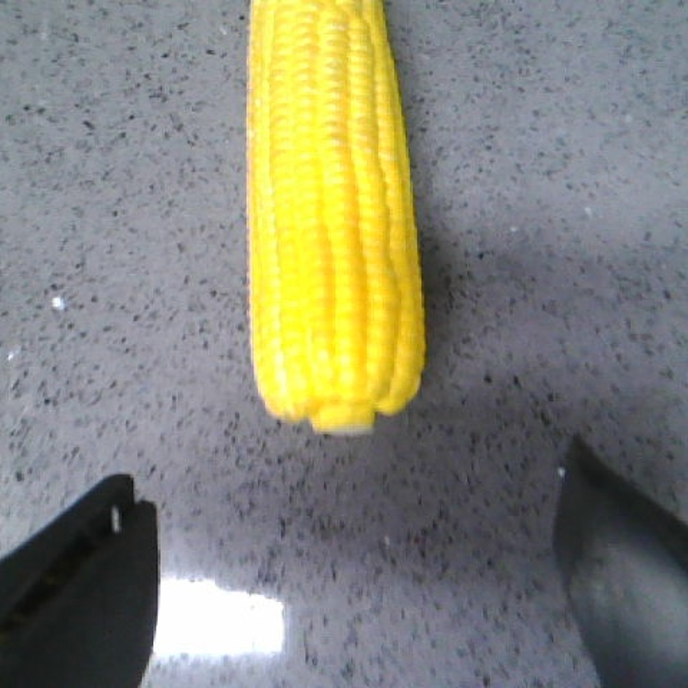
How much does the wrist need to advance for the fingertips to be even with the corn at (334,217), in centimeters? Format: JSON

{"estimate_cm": 9.7}

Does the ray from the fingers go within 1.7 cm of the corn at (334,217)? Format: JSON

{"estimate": false}

